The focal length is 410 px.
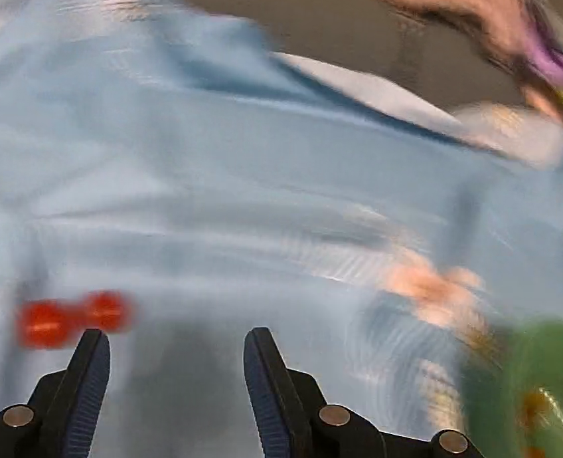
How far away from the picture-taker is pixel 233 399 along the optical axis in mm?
234

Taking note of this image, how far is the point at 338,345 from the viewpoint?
11.41 inches

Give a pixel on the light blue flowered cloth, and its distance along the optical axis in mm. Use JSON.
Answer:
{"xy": [184, 177], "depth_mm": 340}

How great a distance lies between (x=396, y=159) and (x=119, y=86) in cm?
34.8

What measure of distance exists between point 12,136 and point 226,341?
0.875 ft

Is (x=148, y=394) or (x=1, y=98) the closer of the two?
(x=148, y=394)

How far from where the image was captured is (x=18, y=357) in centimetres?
18.7

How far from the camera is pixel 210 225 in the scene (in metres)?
0.28

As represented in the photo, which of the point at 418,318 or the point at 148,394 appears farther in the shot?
the point at 418,318

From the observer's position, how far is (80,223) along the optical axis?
0.805ft

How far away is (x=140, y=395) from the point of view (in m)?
0.21

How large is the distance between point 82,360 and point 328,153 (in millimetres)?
411

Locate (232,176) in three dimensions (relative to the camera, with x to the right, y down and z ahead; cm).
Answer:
(-4.5, -4.8, 37.1)

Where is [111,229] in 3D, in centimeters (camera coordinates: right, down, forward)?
(-11.1, 0.0, 25.3)

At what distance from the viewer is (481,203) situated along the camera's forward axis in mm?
471

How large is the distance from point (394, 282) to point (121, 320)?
0.668 feet

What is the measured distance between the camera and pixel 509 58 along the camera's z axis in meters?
0.57

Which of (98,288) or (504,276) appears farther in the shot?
(504,276)
